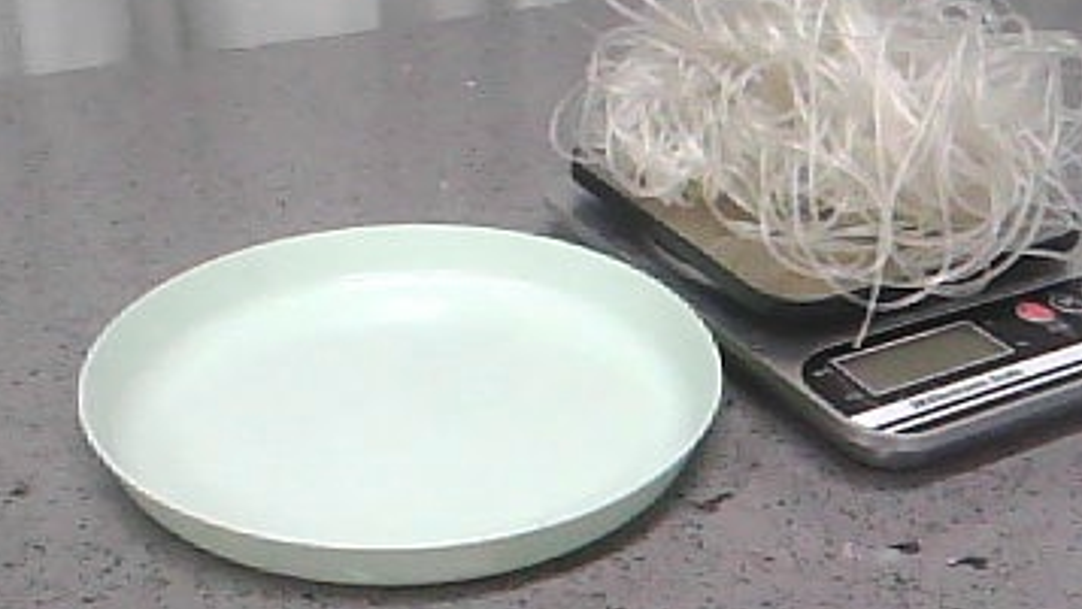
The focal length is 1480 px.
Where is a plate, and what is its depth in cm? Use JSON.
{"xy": [368, 407], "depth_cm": 44.7}
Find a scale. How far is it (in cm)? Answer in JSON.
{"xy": [1053, 340], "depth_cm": 46.0}
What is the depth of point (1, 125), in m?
0.648
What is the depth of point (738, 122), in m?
0.477
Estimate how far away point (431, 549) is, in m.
0.361
